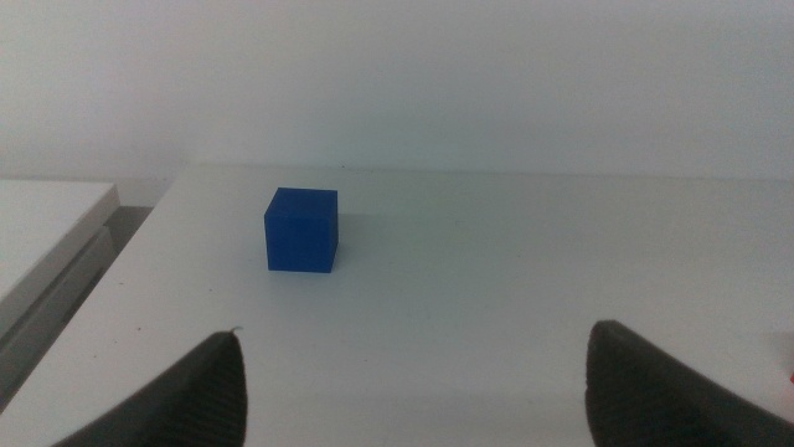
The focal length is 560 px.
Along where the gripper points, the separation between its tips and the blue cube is 11.9 inches.
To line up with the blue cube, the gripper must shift left.
